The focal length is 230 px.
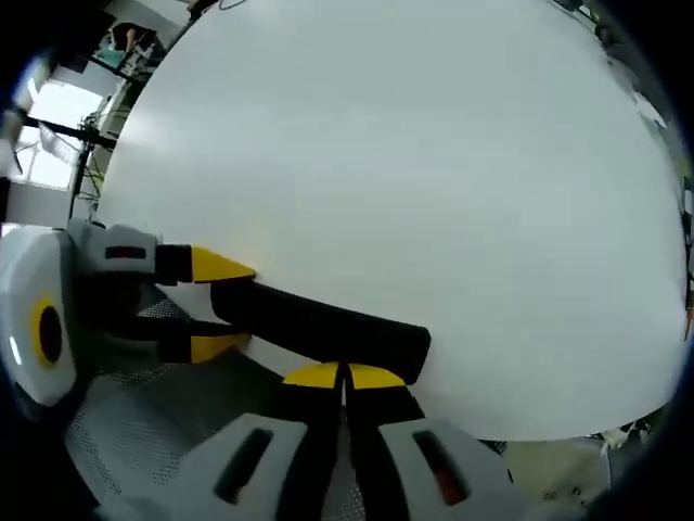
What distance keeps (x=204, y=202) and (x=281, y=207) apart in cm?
8.8

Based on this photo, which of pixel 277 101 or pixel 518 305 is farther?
pixel 277 101

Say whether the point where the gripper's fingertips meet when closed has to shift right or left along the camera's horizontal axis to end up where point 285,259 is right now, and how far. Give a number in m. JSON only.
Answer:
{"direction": "left", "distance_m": 0.051}

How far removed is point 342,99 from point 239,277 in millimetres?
148

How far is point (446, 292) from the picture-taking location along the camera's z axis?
0.12m

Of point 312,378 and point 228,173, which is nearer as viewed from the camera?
point 312,378

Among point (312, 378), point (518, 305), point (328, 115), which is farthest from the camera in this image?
point (328, 115)

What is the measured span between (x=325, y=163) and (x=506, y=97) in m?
0.15

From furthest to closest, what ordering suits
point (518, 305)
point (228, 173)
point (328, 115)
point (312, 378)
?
1. point (228, 173)
2. point (328, 115)
3. point (518, 305)
4. point (312, 378)

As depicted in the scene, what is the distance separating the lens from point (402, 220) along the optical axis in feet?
0.42

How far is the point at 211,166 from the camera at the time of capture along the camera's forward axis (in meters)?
0.17

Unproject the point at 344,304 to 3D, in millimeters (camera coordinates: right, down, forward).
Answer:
(-1, 26, 136)

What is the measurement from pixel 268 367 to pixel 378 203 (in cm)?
13.5

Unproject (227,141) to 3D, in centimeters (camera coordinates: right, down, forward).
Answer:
(-10.9, -10.9, 17.0)

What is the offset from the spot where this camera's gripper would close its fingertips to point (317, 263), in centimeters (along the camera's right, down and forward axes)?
(-2.9, -5.4, 1.4)

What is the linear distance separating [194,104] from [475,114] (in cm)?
31.5

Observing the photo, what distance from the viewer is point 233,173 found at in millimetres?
164

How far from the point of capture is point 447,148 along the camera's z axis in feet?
0.40

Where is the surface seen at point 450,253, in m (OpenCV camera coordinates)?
(0.060, -0.004, 0.121)

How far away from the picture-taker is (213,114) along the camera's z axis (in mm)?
181

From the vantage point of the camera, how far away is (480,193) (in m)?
0.12

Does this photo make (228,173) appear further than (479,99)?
Yes

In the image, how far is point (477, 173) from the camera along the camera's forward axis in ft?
0.38

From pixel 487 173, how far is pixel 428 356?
0.12m

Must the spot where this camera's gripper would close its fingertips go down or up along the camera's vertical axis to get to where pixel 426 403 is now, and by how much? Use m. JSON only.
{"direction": "down", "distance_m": 0.036}

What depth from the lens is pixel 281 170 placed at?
0.15 metres

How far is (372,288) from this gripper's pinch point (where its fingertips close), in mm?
40
